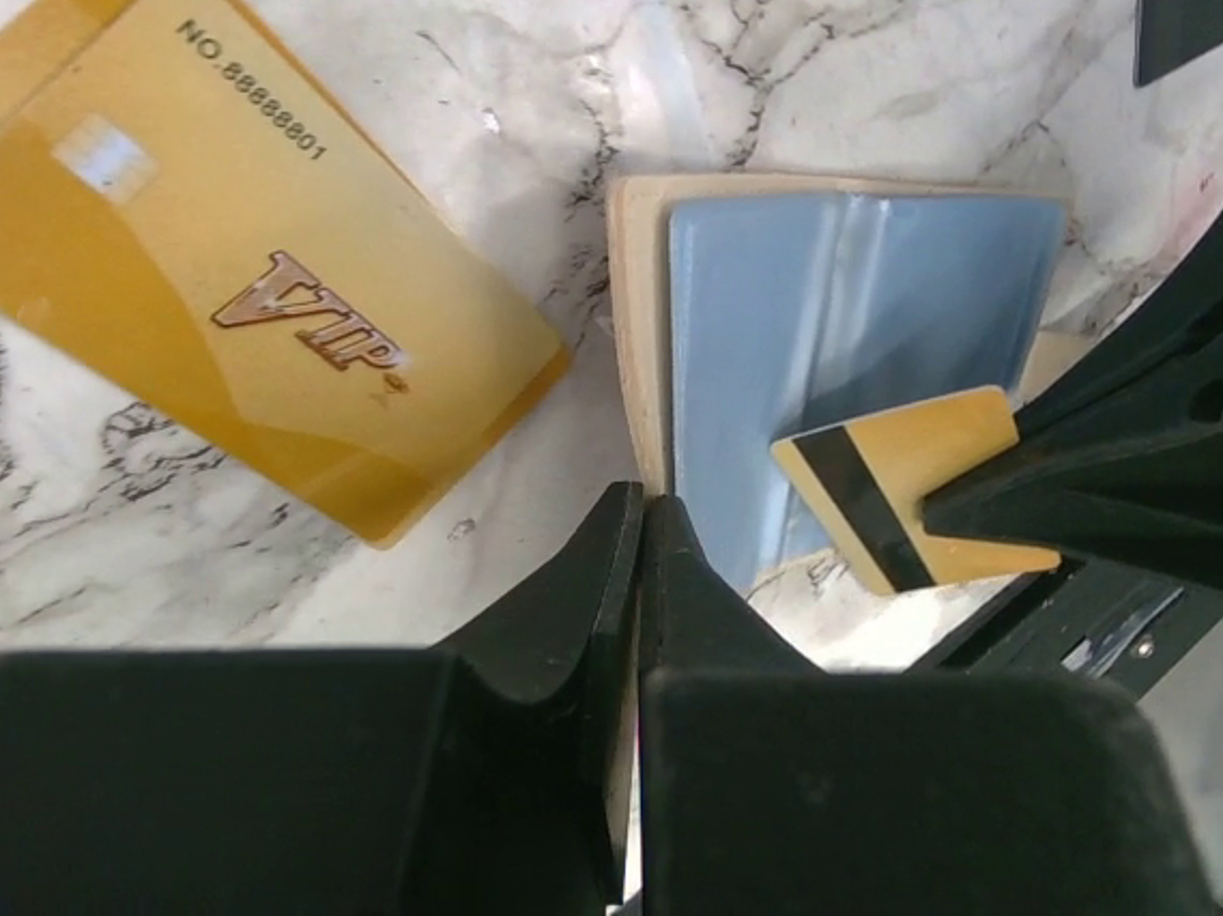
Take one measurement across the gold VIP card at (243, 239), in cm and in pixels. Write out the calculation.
Actual size ≈ 5.5 cm
Endpoints: (103, 375), (360, 127)
Size in pixels = √((360 - 103)² + (375 - 127)²) = 357 px
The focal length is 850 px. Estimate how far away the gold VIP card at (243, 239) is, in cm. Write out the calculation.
Distance from the camera = focal length × actual size / size in pixels = 850 × 5.5 / 357 = 13.1 cm
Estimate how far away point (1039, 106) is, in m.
0.216
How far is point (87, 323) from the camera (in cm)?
12.4
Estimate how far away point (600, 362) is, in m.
0.176
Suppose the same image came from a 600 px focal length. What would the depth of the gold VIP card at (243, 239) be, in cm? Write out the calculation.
Distance from the camera = focal length × actual size / size in pixels = 600 × 5.5 / 357 = 9.2 cm
